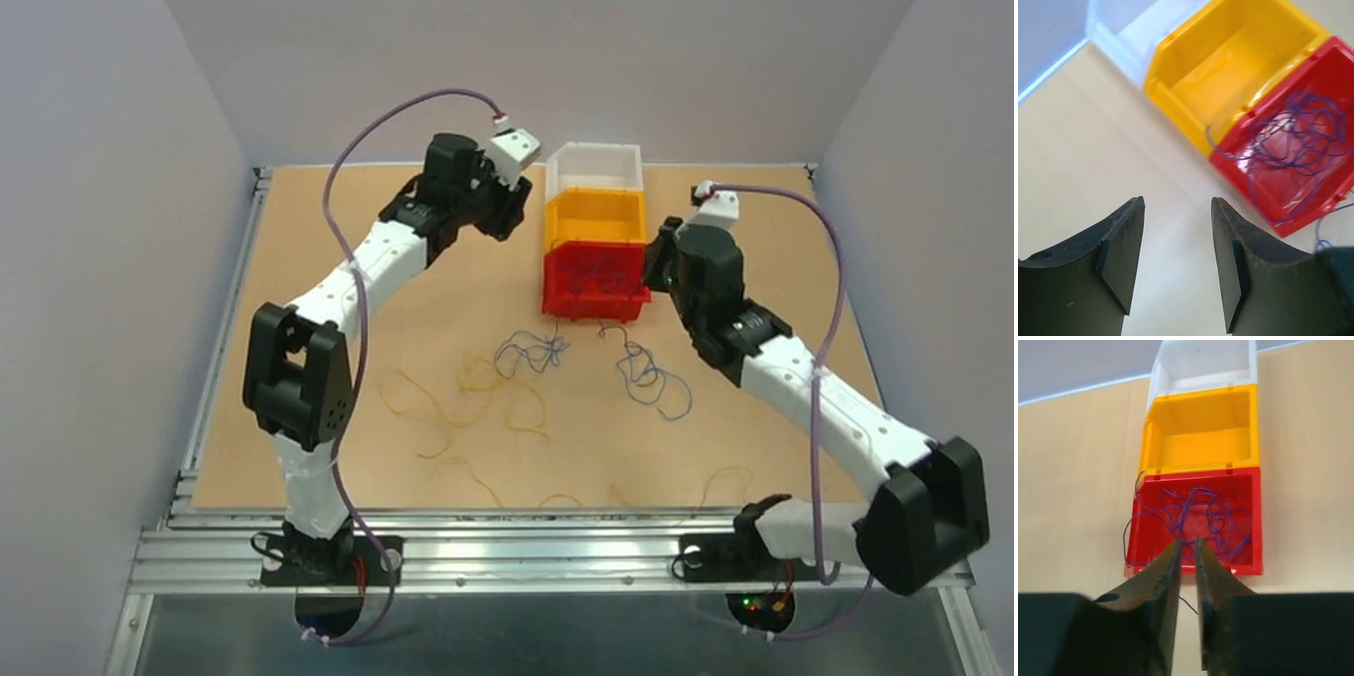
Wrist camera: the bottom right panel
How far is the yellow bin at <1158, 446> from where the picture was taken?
44 centimetres
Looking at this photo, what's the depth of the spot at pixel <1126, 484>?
45 centimetres
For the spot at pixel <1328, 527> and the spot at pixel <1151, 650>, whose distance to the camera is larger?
The spot at pixel <1328, 527>
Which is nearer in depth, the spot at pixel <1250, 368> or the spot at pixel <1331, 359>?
The spot at pixel <1250, 368>
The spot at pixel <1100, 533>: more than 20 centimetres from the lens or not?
Yes
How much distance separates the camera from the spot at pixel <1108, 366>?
51 centimetres
